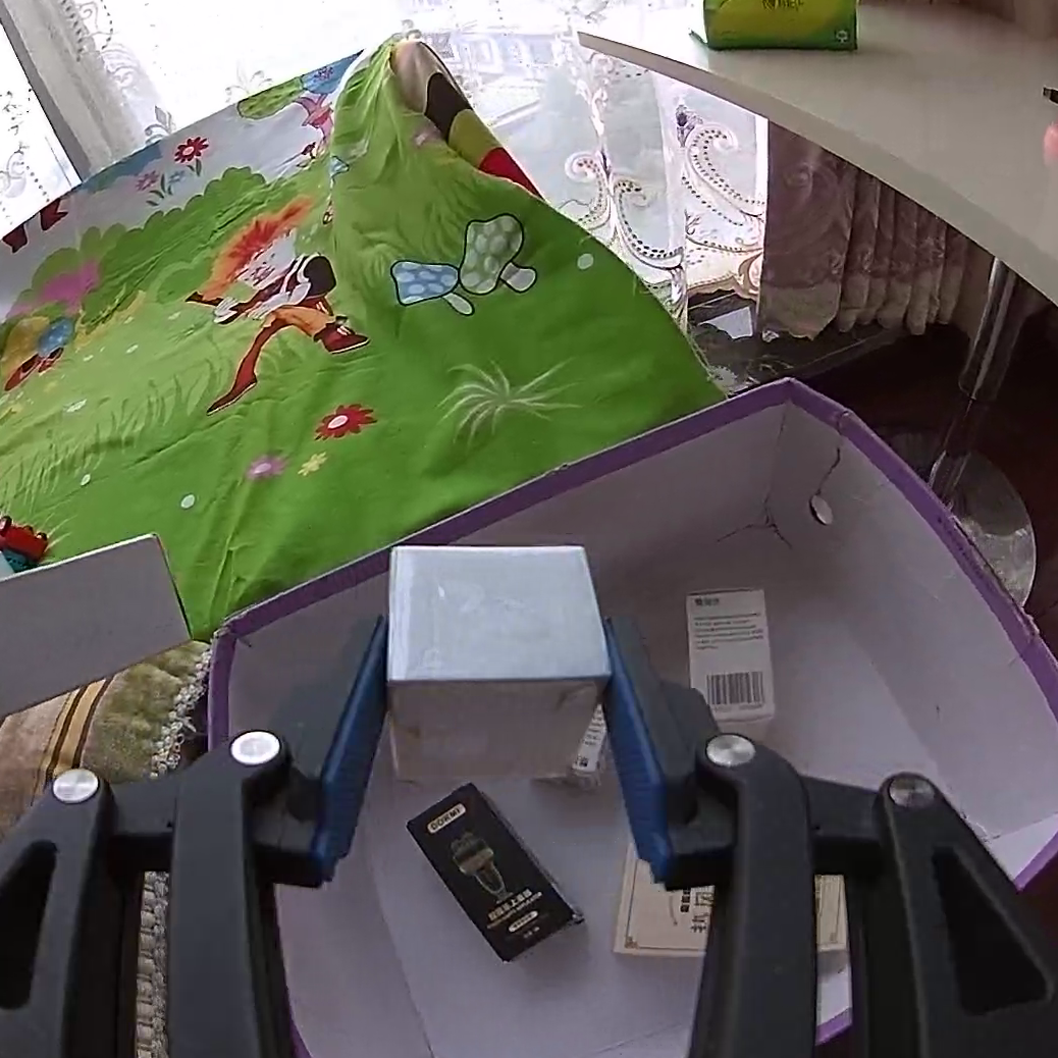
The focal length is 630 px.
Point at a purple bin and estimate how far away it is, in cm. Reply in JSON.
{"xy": [887, 580], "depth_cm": 25.8}
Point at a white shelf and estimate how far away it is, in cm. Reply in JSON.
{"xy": [947, 139], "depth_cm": 24.6}
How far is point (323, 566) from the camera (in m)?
0.280
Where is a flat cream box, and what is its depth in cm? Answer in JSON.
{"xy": [677, 913], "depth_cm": 19.5}
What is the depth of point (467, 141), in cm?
37.8
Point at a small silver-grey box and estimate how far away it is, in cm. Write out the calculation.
Location: (493, 638)
Endpoints: (386, 664), (608, 663)
Size in the image = sqrt((608 - 386)^2 + (664 - 663)^2) = 222 px
Real size ≈ 3.9 cm
Depth = focal length * real size / size in the image = 630 * 3.9 / 222 = 11.1 cm
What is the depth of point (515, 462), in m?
0.292
